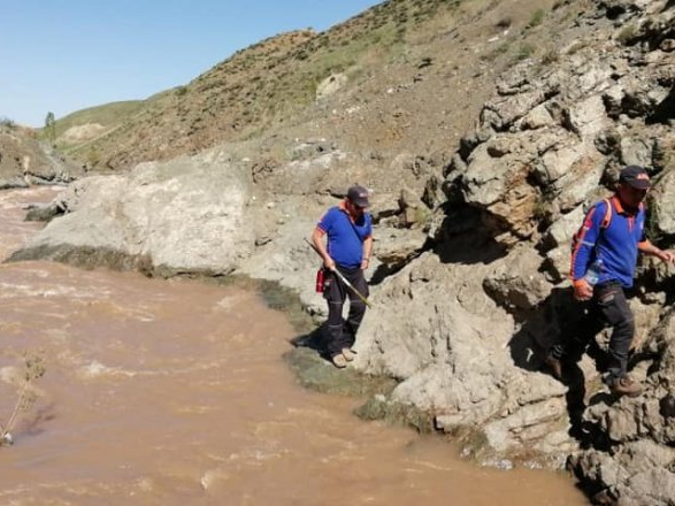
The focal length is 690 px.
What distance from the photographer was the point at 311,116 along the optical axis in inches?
791

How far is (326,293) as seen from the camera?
299 inches

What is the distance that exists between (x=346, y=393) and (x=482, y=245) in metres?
2.26

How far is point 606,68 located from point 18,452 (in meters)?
6.98

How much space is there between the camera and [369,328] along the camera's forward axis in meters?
7.84

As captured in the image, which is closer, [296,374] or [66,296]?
[296,374]

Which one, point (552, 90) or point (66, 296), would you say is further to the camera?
point (66, 296)

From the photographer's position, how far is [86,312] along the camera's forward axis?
31.2 ft

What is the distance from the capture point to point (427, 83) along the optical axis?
1824cm

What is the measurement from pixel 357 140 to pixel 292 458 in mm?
11420

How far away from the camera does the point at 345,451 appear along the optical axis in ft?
18.4

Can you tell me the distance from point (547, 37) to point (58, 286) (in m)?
12.5

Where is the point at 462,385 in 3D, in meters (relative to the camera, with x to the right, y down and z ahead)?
(1.11, 1.18, 6.26)

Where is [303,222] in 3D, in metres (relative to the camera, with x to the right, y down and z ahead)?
(-0.64, -0.56, 12.76)

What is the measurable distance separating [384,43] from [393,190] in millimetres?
25407

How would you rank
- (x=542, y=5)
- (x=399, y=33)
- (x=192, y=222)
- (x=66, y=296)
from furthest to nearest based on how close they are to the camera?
(x=399, y=33) → (x=542, y=5) → (x=192, y=222) → (x=66, y=296)

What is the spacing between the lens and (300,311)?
9932mm

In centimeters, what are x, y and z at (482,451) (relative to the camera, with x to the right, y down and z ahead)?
(114, 157, 558)

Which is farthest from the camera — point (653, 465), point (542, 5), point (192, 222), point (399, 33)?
point (399, 33)

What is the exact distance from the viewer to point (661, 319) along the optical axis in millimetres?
5625

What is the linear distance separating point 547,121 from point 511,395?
3.22 m

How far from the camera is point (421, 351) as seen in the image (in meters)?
7.13

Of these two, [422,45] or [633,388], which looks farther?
[422,45]
